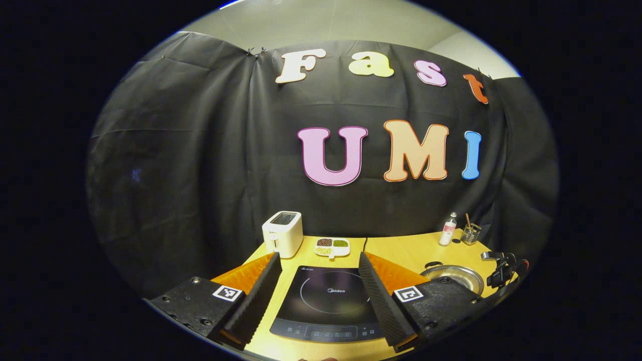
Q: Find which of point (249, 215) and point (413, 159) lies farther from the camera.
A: point (249, 215)
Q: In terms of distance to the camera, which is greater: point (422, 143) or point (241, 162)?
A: point (241, 162)
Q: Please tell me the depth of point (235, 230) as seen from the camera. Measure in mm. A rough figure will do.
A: approx. 661 millimeters
